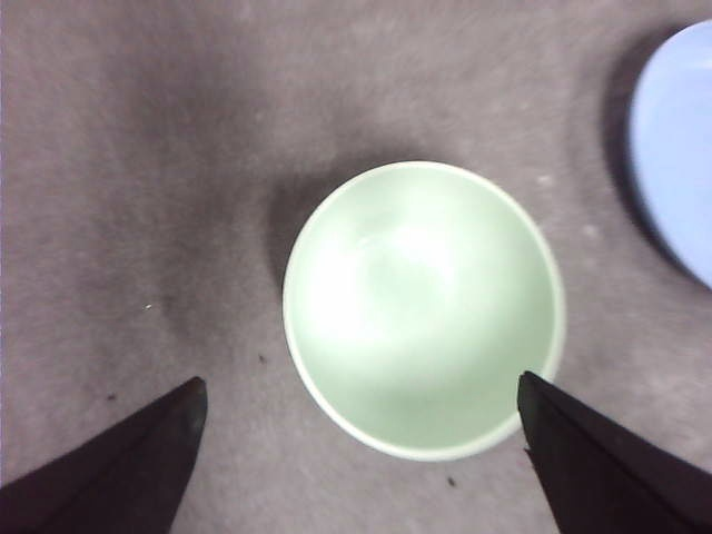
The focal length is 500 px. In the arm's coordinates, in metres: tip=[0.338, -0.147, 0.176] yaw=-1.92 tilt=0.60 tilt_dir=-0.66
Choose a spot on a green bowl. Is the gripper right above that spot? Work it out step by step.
Green bowl: at (424, 292)
Spot straight below the gripper: (321, 382)
Gap right in the image ≈ 0.064 m
Gap up in the image ≈ 0.049 m
Image right, in the arm's axes = (cos(yaw), sin(yaw)) = (cos(-1.92), sin(-1.92)) = (-0.342, -0.940)
Image up, in the arm's axes = (-sin(yaw), cos(yaw)) = (0.940, -0.342)
Move = gap right × image right + gap up × image up = 0.064 × (-0.342, -0.940) + 0.049 × (0.940, -0.342) = (0.024, -0.077) m
New position = tip + move = (0.338, -0.147) + (0.024, -0.077) = (0.362, -0.224) m
Distance to move = √(0.024² + (-0.077)²) = 0.081 m
Lined up (within 0.02 m)? 0.081 ≥ 0.02, so no
